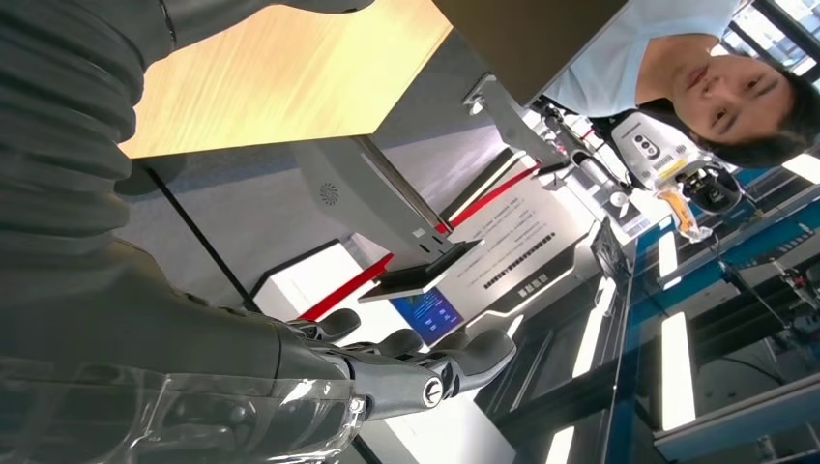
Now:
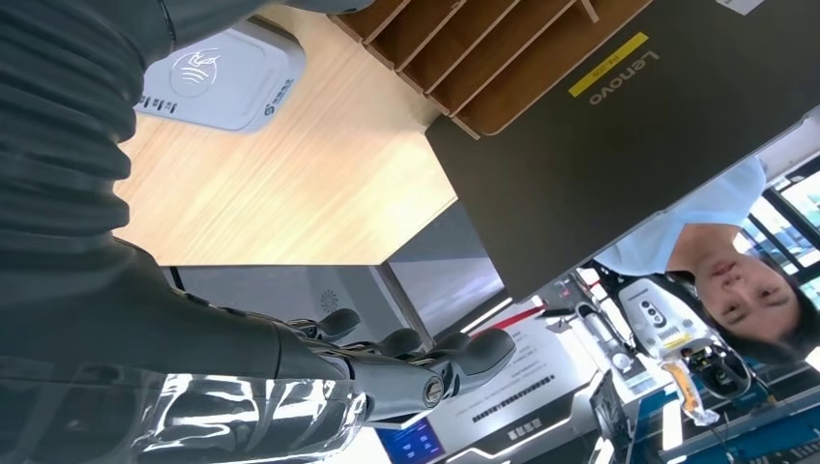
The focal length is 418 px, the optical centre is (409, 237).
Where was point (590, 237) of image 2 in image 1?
[592, 16]
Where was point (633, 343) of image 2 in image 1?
[629, 180]
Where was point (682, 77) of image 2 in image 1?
out of view
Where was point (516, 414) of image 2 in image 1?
[523, 274]
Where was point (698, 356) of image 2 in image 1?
[692, 179]
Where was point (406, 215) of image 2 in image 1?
[391, 69]
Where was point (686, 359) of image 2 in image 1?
[680, 184]
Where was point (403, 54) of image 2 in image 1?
out of view
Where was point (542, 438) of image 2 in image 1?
[550, 290]
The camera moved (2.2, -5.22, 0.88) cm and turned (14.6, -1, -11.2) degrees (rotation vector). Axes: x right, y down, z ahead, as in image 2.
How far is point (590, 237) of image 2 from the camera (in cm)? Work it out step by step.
Match in image 1: (592, 16)
Lens distortion: small
Corrected for the turn = (592, 16) rotated by (-14.6, 1, 11.2) degrees = (612, 173)
Parallax in y = 173 - 237 = -64 px
Pixels from centre = 173 - 237 = -64 px
Depth = (focal length × move down - pixels from centre × move ahead) / parallax = (418 × (-5.22) - (-64) × 0.88) / (-64) = (-2181.96 - (-56.32)) / (-64) = -2125.64 / (-64) = 33.2 cm
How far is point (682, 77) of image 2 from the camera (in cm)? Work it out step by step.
Match in image 1: out of view, so can't triangulate
Depth ≈ 32.2 cm
